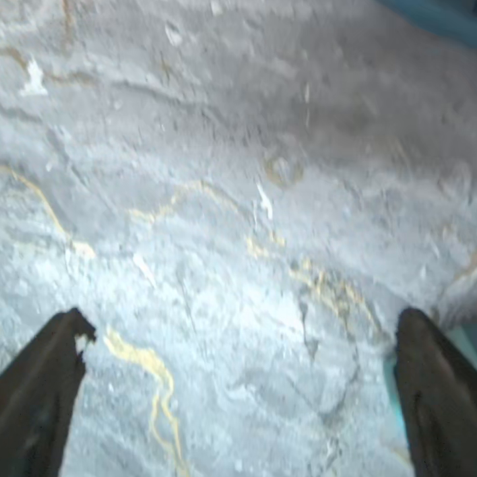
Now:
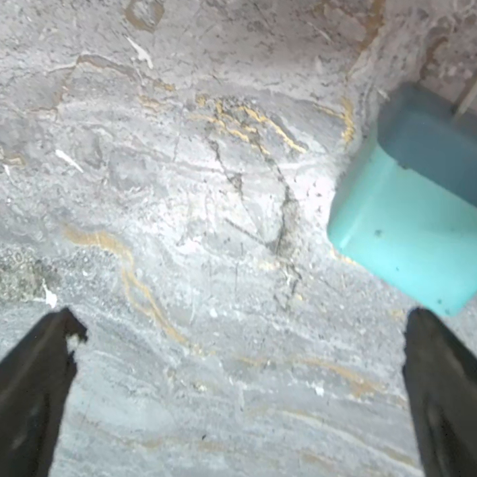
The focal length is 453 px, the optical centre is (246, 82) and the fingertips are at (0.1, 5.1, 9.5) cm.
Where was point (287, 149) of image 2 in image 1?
[370, 334]
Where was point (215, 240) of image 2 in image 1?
[269, 395]
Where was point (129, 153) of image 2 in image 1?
[214, 286]
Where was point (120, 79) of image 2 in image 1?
[234, 217]
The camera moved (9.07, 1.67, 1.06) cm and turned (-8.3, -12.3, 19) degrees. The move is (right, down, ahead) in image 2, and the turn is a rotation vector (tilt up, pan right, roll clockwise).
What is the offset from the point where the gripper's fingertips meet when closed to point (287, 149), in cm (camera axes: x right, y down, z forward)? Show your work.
Match in image 1: (370, 334)
Lens distortion: small
Without the rotation = (370, 334) rotated by (8.3, 12.3, -19) degrees = (540, 205)
Parallax in x = 540 - 287 = 253 px
Pixels from centre = 540 - 246 = 294 px
Depth = (focal length · move right - pixels from centre · move ahead) / parallax = (453 · 9.07 - 294 · 1.06) / 253 = (4108.71 - 311.64) / 253 = 3797.07 / 253 = 15.0 cm
Right of the camera = (x - centre x) · depth / focal length = (287 - 246) · 15.0 / 453 = 1.4 cm
Down from the camera = (y - centre y) · depth / focal length = (149 - 82) · 15.0 / 453 = 2.2 cm
Offset = (right, down, depth) - fingertips = (1.4, 2.2, 15.0) - (0.1, 5.1, 9.5) = (1.3, -2.9, 5.5) cm
Between the fingers? no
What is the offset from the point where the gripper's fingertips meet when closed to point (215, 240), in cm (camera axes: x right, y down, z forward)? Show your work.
Match in image 1: (269, 395)
Lens distortion: small
Without the rotation = (269, 395) rotated by (8.3, 12.3, -19) degrees = (451, 283)
Parallax in x = 451 - 215 = 236 px
Pixels from centre = 451 - 246 = 205 px
Depth = (focal length · move right - pixels from centre · move ahead) / parallax = (453 · 9.07 - 205 · 1.06) / 236 = (4108.71 - 217.3) / 236 = 3891.41 / 236 = 16.5 cm
Right of the camera ≈ -1.1 cm
Down from the camera ≈ 5.4 cm
Offset = (right, down, depth) - fingertips = (-1.1, 5.4, 16.5) - (0.1, 5.1, 9.5) = (-1.2, 0.3, 7.0) cm
Between the fingers? no
